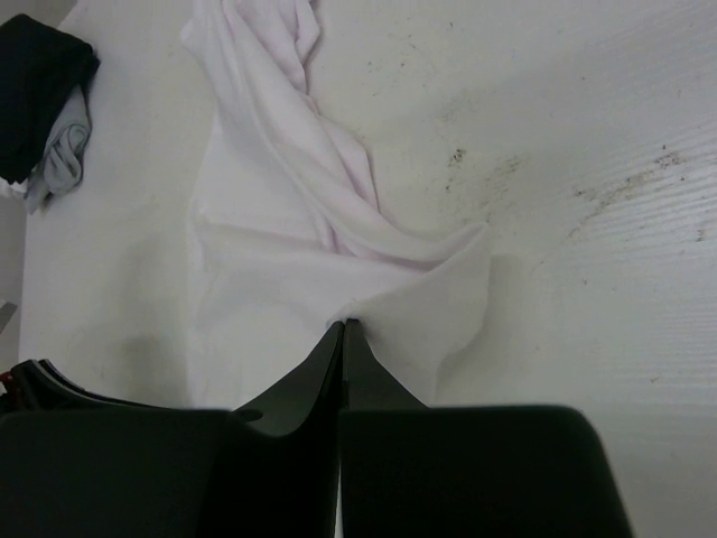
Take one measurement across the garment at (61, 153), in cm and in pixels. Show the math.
Physical size ≈ 4.6 cm
Edges: (46, 146), (81, 162)
Size in pixels = √((81 - 46)² + (162 - 146)²) = 38 px
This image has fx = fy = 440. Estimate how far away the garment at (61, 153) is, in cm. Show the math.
Distance = focal length · physical size / size in pixels = 440 · 4.6 / 38 = 53.3 cm
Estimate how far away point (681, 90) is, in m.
0.183
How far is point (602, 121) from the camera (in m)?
0.200
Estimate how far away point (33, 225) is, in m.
0.663
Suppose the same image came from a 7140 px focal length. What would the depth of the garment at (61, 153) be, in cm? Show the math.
Distance = focal length · physical size / size in pixels = 7140 · 4.6 / 38 = 864.3 cm
